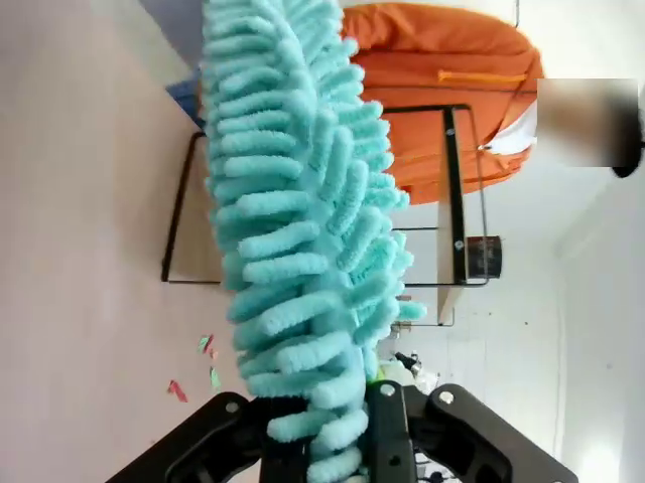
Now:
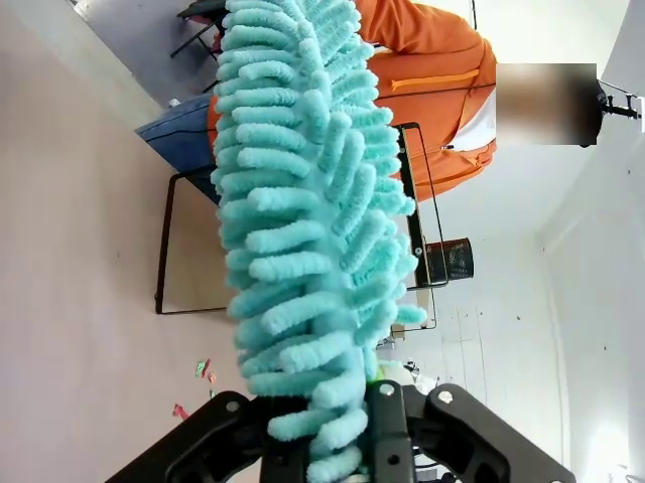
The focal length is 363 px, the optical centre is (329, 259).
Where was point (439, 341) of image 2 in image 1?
[445, 339]
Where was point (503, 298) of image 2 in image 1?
[514, 301]
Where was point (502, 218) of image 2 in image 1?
[523, 221]
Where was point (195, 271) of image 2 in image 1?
[207, 239]
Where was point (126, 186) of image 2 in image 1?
[142, 141]
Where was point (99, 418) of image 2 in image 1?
[86, 390]
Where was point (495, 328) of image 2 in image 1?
[502, 330]
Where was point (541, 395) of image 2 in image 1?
[540, 404]
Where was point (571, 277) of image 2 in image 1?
[585, 288]
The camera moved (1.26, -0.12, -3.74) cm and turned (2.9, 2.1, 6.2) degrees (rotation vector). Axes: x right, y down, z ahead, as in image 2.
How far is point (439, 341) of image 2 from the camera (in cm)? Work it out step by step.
Match in image 1: (445, 339)
Lens distortion: small
Without the rotation = (445, 339) rotated by (-2.9, -2.1, -6.2) degrees = (441, 345)
Disparity in y = 345 - 341 = 4 px, too small to triangulate
Depth: about 380.6 cm
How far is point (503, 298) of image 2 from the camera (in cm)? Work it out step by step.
Match in image 1: (514, 301)
Lens distortion: too large to triangulate
Depth: about 372.8 cm
